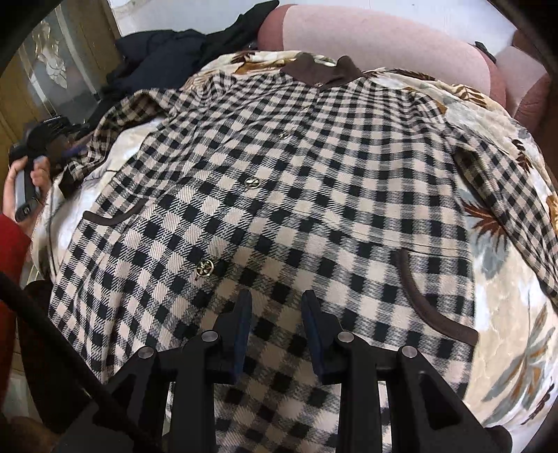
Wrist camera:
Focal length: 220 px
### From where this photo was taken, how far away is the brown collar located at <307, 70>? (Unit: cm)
33.1 cm

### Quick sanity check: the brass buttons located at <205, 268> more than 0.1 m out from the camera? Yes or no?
yes

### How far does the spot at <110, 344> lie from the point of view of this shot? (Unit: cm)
13.2 cm

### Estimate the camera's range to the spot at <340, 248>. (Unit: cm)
15.8 cm

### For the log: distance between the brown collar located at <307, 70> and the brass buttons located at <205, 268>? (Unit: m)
0.422 m

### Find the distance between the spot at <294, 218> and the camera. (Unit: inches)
6.9 in

